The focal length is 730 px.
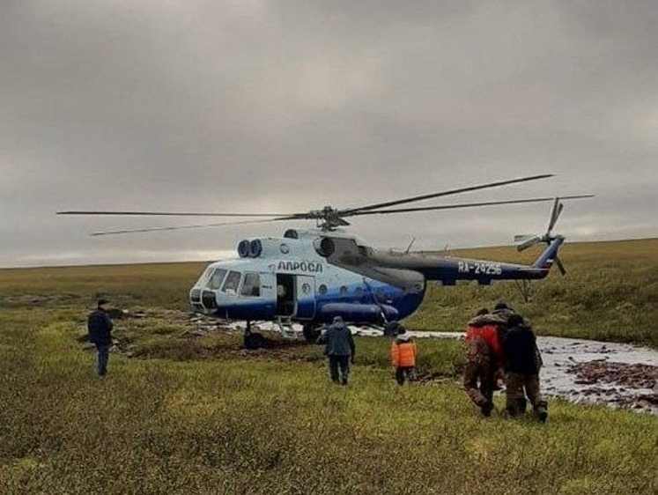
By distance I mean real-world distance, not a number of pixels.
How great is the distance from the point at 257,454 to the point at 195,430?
1.44m

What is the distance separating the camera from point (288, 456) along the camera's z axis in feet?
28.2

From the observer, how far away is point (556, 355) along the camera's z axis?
24.5 metres

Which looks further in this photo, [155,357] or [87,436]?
[155,357]

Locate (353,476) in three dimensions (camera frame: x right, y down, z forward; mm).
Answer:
(265, 2466, 7793)

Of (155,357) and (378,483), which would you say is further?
(155,357)

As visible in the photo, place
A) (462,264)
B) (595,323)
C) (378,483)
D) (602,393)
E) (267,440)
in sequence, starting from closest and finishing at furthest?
(378,483), (267,440), (602,393), (462,264), (595,323)

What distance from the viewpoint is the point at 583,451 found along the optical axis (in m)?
9.69

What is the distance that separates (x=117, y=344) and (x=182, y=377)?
41.0 ft

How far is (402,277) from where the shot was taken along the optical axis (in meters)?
26.5

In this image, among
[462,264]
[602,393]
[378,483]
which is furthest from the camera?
[462,264]

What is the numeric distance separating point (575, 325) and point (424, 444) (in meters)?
26.7

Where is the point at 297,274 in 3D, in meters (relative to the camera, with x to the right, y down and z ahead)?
(-1.07, 0.91, 24.55)

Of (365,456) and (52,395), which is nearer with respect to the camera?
(365,456)

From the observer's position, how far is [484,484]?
7.71m

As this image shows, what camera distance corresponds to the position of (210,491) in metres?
6.84

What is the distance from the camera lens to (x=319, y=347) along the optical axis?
24250 mm

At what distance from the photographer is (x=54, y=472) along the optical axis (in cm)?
741

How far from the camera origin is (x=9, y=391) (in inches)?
503

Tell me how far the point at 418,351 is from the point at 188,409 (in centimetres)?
1129

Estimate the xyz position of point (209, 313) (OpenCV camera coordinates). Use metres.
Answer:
(-3.88, 2.13, 23.50)

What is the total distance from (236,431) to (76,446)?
6.82 ft

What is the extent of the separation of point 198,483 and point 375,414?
536 cm
